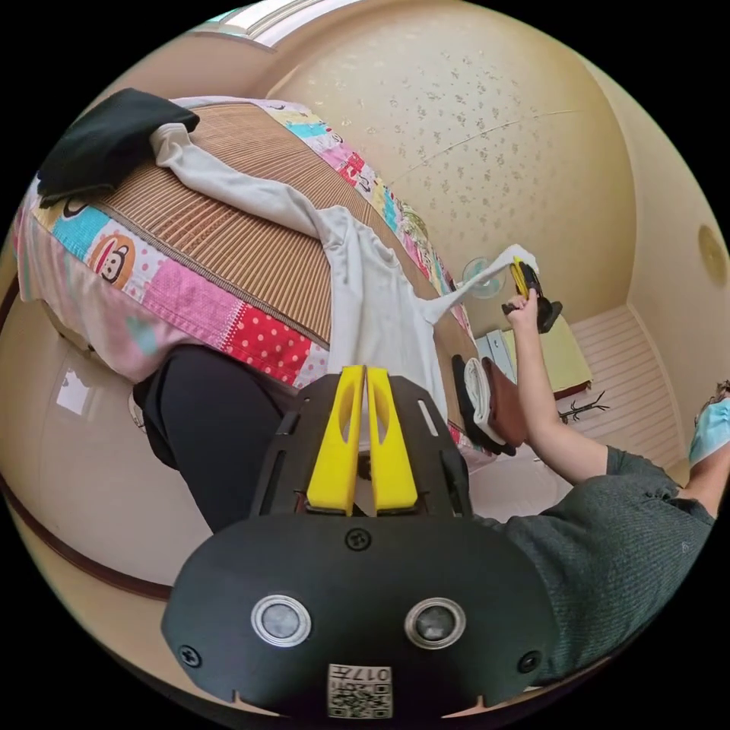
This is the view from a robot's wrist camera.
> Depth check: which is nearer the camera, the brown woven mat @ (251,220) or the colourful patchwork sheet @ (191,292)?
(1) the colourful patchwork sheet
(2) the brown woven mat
1
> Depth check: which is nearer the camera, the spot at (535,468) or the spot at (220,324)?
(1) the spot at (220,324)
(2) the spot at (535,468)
1
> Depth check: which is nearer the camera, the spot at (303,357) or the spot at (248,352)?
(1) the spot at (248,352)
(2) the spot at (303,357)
1
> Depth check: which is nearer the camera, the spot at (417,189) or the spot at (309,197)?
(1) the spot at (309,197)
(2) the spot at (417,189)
1
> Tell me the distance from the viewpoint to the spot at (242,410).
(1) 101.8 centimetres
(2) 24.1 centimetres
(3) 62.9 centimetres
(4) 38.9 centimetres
2
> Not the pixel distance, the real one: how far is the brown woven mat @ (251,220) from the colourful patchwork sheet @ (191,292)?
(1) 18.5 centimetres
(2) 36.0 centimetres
1
